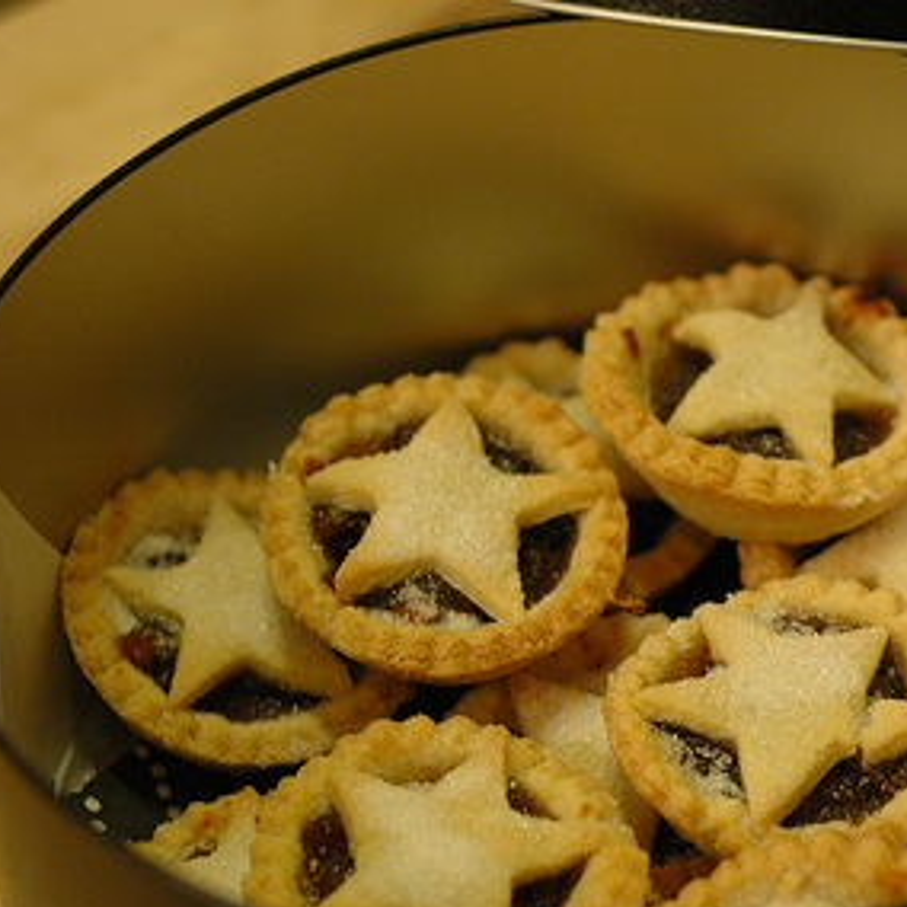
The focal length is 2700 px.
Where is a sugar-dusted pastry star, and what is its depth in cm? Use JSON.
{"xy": [445, 857], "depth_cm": 43.2}
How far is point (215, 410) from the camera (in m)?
0.540
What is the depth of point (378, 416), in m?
0.527
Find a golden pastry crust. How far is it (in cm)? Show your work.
Position in the image: (451, 847)
Edges: (260, 819), (646, 876)
Size in pixels = sqrt((646 - 260)^2 + (876 - 819)^2) = 390 px
True size ≈ 6.4 cm
Distance from the camera = focal length * true size / size in pixels = 2700 * 6.4 / 390 = 44.3 cm
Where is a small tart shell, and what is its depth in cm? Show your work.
Position in the image: (426, 764)
Edges: (276, 790), (646, 873)
Size in pixels = sqrt((646 - 276)^2 + (873 - 790)^2) = 379 px
True size ≈ 6.3 cm
Distance from the camera = focal length * true size / size in pixels = 2700 * 6.3 / 379 = 44.9 cm
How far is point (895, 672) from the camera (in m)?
0.484
